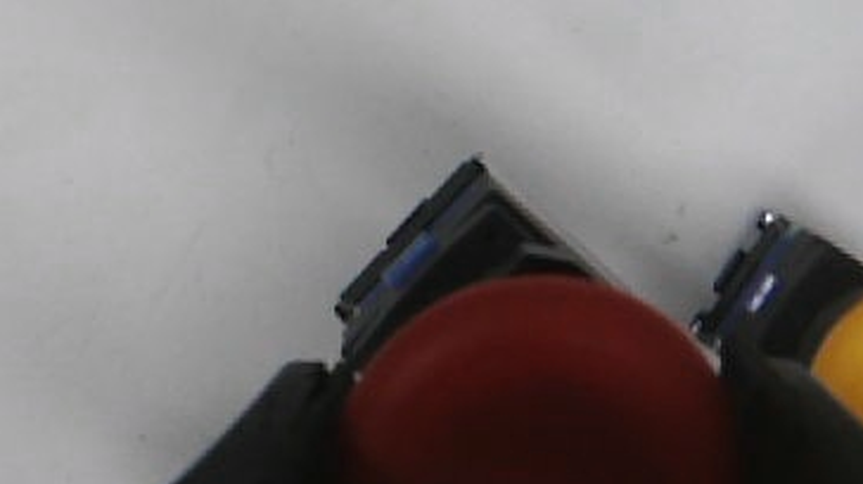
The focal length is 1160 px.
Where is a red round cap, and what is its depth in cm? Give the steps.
Location: (541, 468)
Opposite edges: (345, 483), (736, 472)
Span in the image = sqrt((736 - 345)^2 + (483 - 472)^2) = 391 px
Physical span: about 3.7 cm
Distance = focal length * physical span / span in the image = 1160 * 3.7 / 391 = 11.0 cm
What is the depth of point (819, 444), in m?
0.101
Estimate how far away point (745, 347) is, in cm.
12.6
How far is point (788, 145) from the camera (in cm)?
24.1
